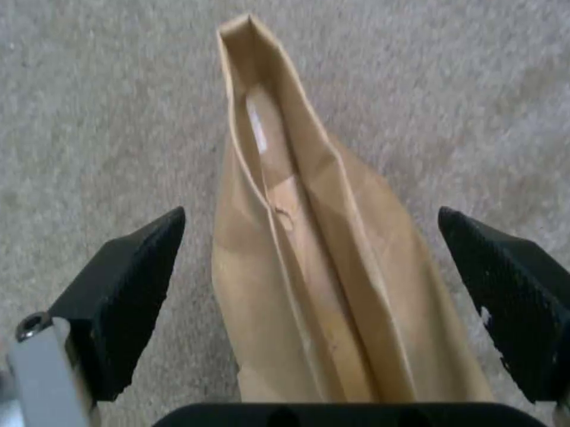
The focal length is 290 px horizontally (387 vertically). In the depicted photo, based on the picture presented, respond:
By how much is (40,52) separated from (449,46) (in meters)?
0.269

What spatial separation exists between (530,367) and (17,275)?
0.811 feet

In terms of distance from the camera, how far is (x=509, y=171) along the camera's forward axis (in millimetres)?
169

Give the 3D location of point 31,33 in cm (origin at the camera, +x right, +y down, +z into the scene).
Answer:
(-17.2, -9.0, 19.4)

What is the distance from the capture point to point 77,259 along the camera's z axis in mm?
175

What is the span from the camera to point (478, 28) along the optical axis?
18.2 cm

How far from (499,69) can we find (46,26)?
29.7 centimetres

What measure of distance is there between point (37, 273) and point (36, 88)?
9.3cm

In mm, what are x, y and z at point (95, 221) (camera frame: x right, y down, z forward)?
(-119, 4, 179)

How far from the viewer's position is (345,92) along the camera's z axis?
0.606ft

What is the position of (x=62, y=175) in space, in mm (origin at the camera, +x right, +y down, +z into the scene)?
(-145, -18, 186)

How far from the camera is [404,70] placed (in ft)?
0.600

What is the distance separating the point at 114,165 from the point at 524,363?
215mm

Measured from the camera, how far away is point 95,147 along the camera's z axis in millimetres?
190

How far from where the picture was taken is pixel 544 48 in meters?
0.177

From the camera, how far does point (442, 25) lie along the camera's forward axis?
0.604ft

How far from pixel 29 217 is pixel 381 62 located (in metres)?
0.234

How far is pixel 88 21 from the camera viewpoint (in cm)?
19.9
